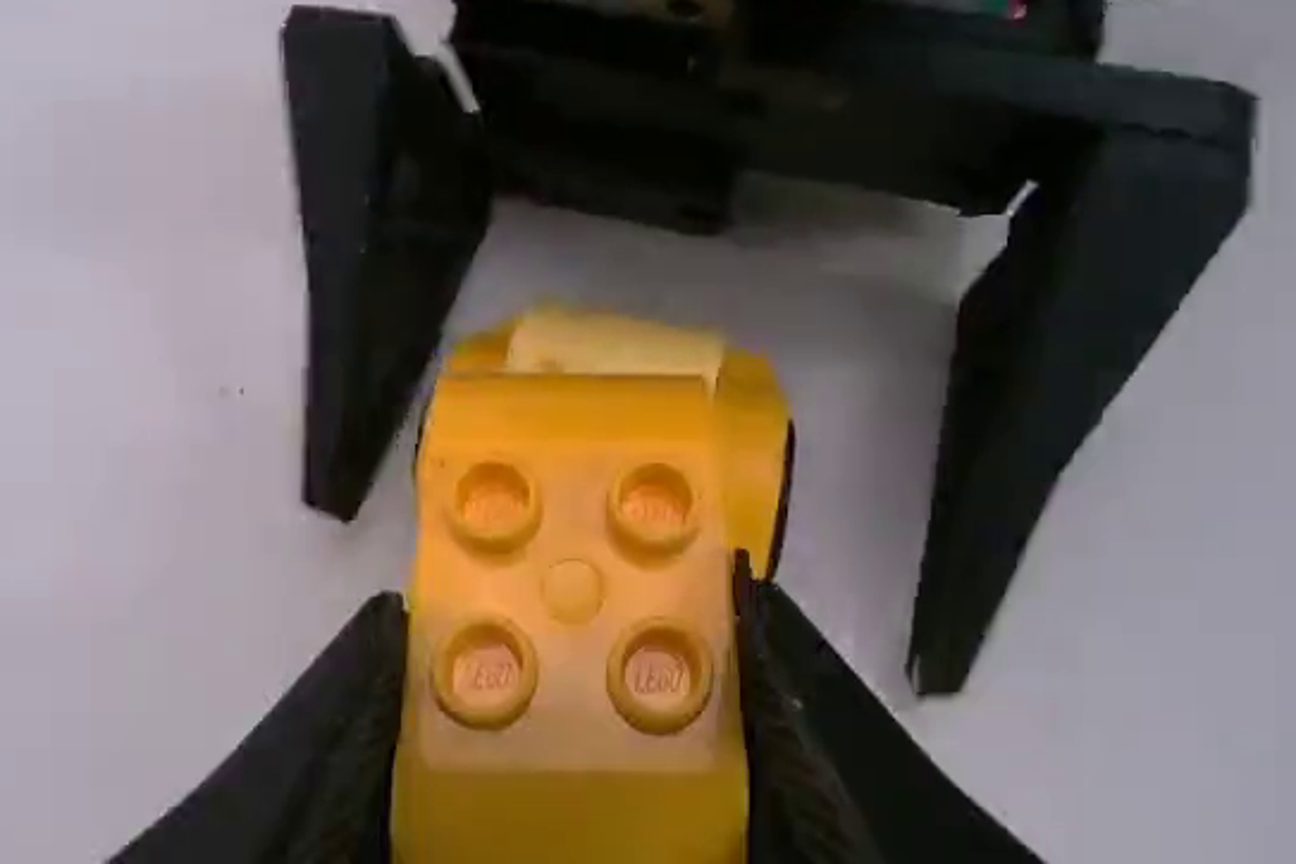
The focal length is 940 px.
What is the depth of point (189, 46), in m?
0.239
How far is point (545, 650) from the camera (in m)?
0.088
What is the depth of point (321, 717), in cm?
6.7
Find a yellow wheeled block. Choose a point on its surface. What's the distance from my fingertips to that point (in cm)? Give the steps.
Where the fingertips would meet: at (574, 638), depth ≈ 9.5 cm
Yellow wheeled block: at (605, 452), depth ≈ 9.9 cm
Ahead = object depth - fingertip depth = 9.9 - 9.5 = 0.4 cm
Right of the fingertips ≈ 0.3 cm
Down from the fingertips ≈ -1.8 cm
Straight-line distance = sqrt(ahead^2 + right^2 + down^2) = sqrt(0.4^2 + 0.3^2 + (-1.8)^2) = 1.9 cm
